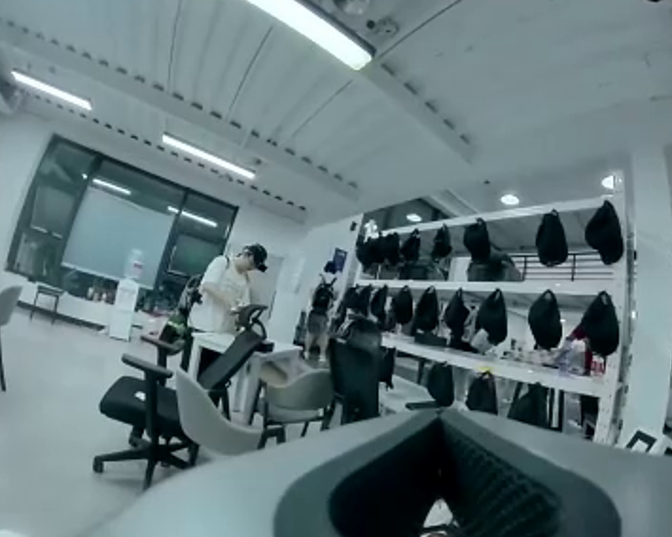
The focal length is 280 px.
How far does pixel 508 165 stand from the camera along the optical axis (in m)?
2.10

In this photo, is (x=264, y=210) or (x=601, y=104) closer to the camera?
(x=601, y=104)

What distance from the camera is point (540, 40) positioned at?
1.15 m

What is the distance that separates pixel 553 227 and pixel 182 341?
8.945 ft

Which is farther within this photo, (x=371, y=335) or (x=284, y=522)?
(x=371, y=335)

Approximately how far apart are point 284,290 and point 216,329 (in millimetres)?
2532

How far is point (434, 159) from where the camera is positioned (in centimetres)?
280.8

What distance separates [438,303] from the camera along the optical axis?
163.8 cm

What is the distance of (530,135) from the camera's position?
193.5 cm

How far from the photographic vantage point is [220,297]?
2.47m

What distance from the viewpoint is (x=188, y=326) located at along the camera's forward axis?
2.43m

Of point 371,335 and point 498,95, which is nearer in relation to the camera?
point 371,335

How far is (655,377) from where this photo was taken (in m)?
0.79

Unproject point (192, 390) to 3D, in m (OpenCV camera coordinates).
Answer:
(-0.565, 0.448, 1.061)

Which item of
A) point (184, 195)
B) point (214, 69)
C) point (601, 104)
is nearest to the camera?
point (601, 104)

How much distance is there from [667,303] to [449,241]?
1.35 metres

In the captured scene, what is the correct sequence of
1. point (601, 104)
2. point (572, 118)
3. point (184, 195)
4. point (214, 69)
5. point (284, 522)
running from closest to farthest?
point (284, 522)
point (601, 104)
point (572, 118)
point (214, 69)
point (184, 195)

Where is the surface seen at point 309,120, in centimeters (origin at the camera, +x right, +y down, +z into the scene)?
(-33.0, -150.0, 283.1)

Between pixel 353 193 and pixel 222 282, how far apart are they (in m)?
2.24

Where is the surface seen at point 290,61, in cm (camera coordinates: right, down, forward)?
(-46.0, -165.0, 211.3)

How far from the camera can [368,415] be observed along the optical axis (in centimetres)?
143.2

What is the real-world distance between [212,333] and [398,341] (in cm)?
149.1

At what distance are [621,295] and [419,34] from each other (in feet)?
6.34
